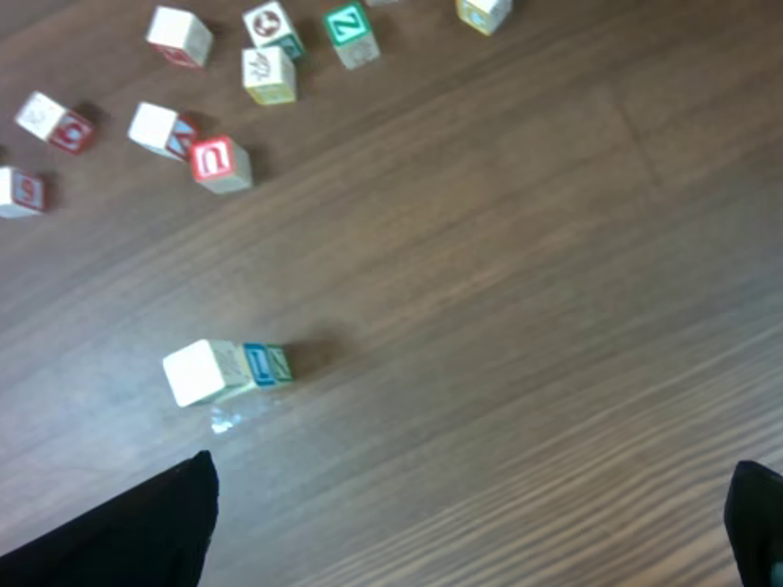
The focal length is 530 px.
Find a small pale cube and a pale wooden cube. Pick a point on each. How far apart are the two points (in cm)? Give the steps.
Small pale cube: at (180, 35), depth ≈ 40.5 cm
Pale wooden cube: at (7, 194), depth ≈ 39.7 cm
Difference in the image plane ≈ 17.8 cm
Depth difference = 40.5 − 39.7 = 0.8 cm
Total distance = √(difference in the image plane² + depth difference²) = √(17.8² + 0.8²) = 17.8 cm
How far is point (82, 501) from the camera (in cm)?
39.0
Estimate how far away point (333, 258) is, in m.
0.402
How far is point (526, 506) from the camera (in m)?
0.367
